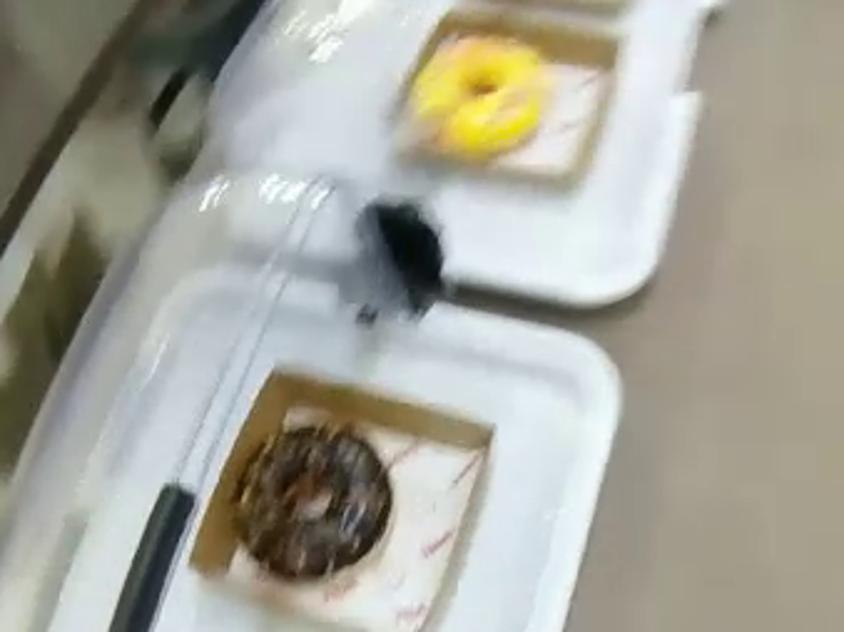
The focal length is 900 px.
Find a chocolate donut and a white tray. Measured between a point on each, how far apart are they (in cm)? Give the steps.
Chocolate donut: pixel (314, 501), depth ≈ 48.7 cm
White tray: pixel (541, 384), depth ≈ 52.5 cm
Offset across the image ≈ 14.1 cm
Depth offset = 52.5 - 48.7 = 3.8 cm
Total distance = sqrt(offset across the image^2 + depth offset^2) = sqrt(14.1^2 + 3.8^2) = 14.6 cm
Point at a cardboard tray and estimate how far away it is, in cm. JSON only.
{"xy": [563, 43], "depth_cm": 62.5}
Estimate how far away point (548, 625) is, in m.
0.459
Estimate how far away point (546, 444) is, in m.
0.516
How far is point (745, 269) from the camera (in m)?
0.569
